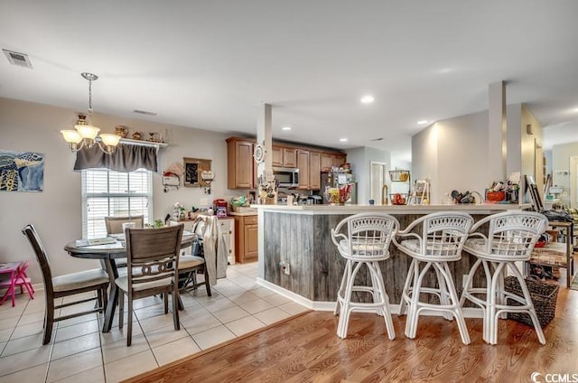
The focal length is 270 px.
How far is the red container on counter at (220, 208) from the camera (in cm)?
486.7
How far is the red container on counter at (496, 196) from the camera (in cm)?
271.3
